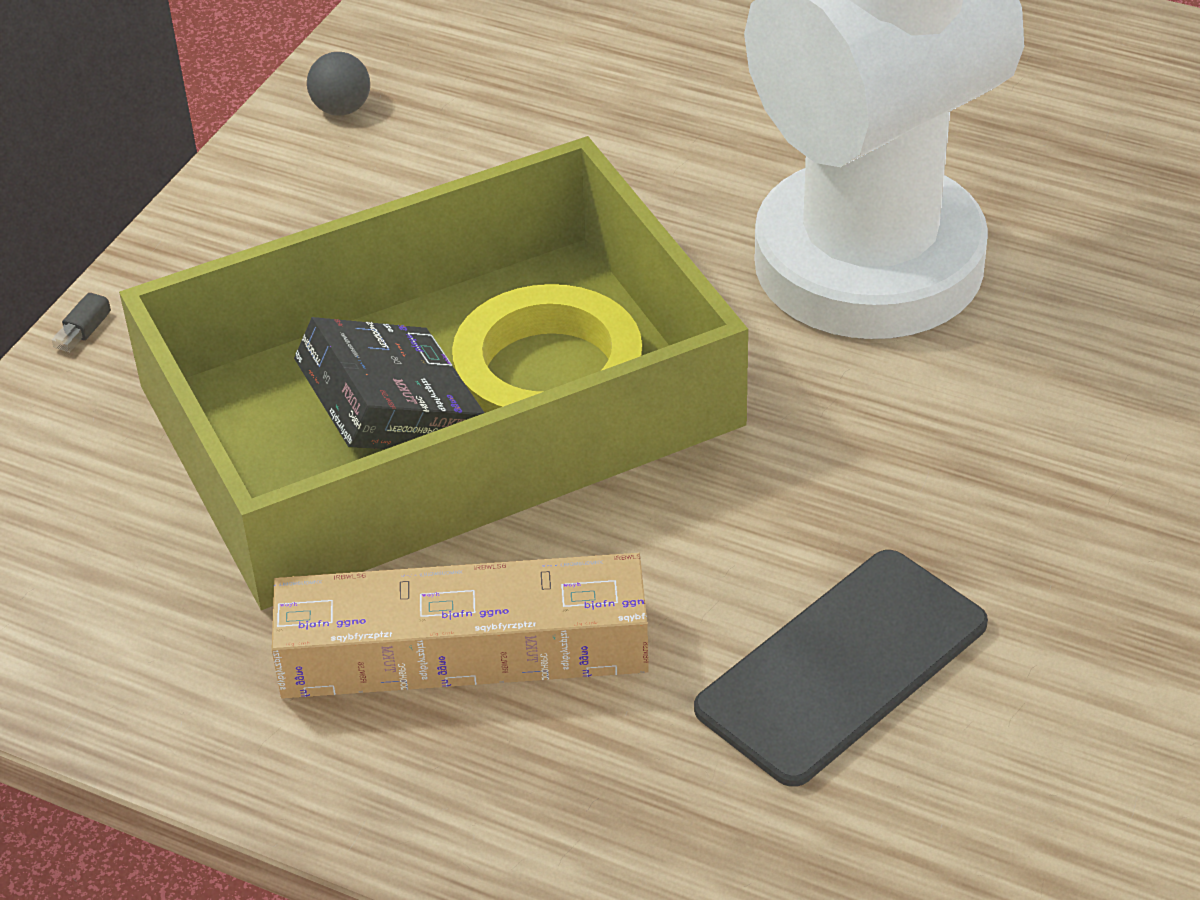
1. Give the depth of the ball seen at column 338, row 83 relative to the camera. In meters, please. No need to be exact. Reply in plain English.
1.6m, roughly.
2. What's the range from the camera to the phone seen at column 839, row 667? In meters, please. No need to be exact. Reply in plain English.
The phone seen at column 839, row 667 sits about 1.2m away.
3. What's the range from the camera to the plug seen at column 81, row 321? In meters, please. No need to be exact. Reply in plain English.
1.4m or so.
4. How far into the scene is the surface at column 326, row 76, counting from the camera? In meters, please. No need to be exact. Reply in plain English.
Roughly 1.6m.
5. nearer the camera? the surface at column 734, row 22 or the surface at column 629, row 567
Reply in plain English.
The surface at column 629, row 567 is the nearer one.
